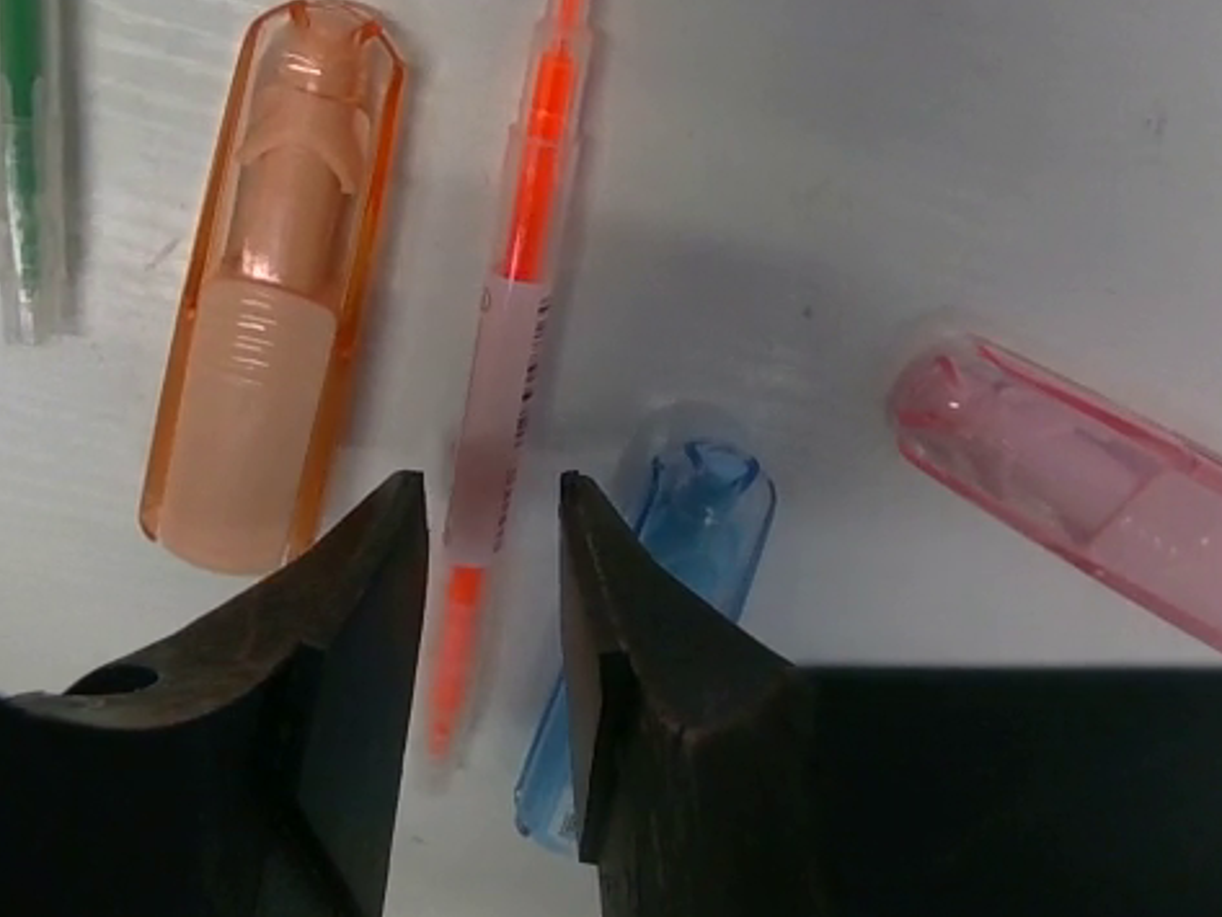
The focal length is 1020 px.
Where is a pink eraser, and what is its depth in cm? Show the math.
Pixel: (1114, 510)
Endpoints: (1082, 569), (1159, 426)
Size in pixels = √((1159 - 1082)² + (569 - 426)²) = 162 px
Real size ≈ 2.5 cm
Distance = focal length · real size / size in pixels = 1020 · 2.5 / 162 = 15.7 cm
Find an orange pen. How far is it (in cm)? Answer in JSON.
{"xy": [551, 96], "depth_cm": 13.1}
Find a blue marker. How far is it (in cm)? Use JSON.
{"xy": [701, 510], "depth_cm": 15.3}
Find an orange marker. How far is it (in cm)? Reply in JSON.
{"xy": [275, 288], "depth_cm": 13.4}
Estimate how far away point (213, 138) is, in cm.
13.6
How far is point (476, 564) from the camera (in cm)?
16.5
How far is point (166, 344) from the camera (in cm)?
15.0
